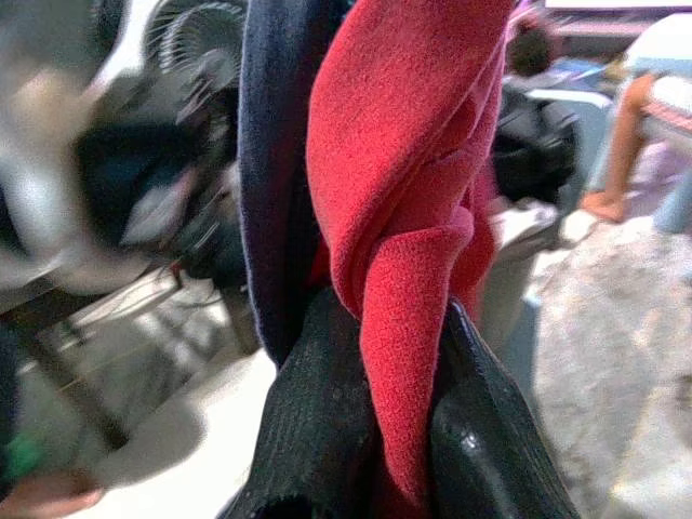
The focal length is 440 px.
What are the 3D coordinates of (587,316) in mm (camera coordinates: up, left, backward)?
(-151, -582, -1056)

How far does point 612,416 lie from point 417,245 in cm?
101.3

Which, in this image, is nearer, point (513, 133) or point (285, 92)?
point (285, 92)

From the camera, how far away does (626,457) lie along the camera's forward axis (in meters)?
0.811

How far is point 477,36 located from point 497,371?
0.151ft

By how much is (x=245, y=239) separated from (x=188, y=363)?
1113 mm

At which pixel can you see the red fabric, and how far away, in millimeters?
[411,216], 60 millimeters

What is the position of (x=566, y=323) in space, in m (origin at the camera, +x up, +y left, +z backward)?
(-0.168, -0.525, -1.046)

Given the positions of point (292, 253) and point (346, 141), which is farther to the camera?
point (292, 253)

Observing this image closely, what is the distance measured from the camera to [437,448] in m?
0.056

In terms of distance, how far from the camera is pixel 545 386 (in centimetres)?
92.9

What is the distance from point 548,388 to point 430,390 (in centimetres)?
99.7

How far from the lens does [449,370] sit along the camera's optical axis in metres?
0.061

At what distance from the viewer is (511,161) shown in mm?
428

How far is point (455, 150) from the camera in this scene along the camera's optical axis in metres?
0.062

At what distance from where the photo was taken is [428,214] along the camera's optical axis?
6.0cm

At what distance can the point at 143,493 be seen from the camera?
859 mm

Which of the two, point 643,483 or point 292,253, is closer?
point 292,253
